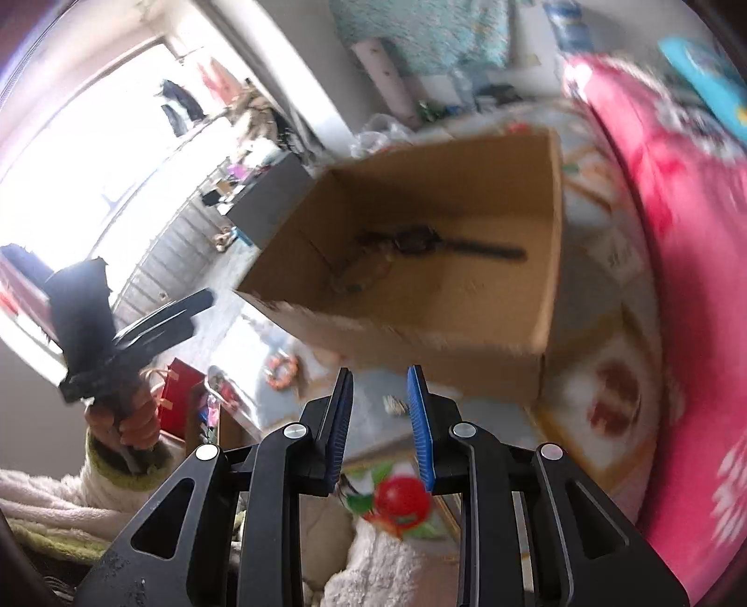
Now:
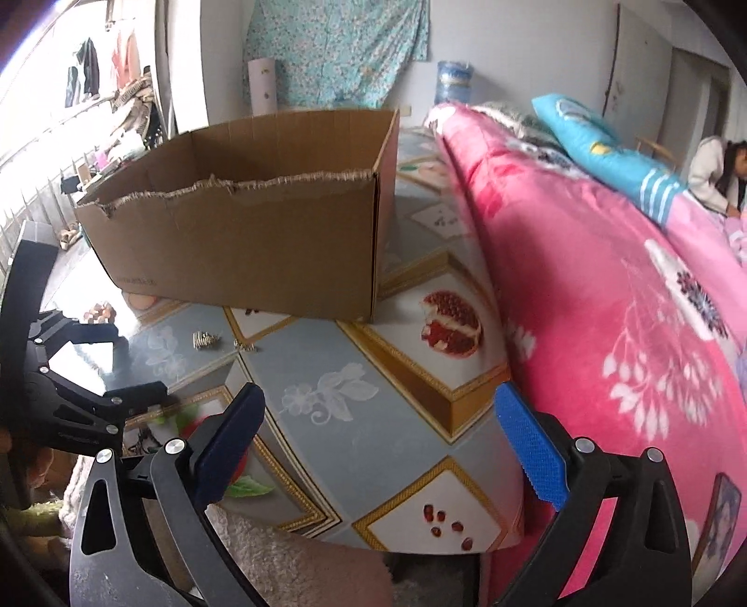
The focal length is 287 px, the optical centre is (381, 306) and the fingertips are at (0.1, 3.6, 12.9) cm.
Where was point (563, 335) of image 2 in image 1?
[707, 419]
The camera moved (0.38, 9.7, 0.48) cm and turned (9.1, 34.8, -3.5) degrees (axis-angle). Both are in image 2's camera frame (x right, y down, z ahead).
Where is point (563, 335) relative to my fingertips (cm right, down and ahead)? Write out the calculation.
Match in image 1: (707, 419)
Lens distortion: too large to triangulate
Depth by eye ≈ 19.3 cm
Right of the camera ≈ 14.3 cm
Down from the camera ≈ 2.3 cm
Offset = (right, down, depth) - fingertips = (14.3, 2.3, 19.3) - (0.1, 3.6, 12.9) = (14.2, -1.3, 6.4) cm
Between the fingers? no
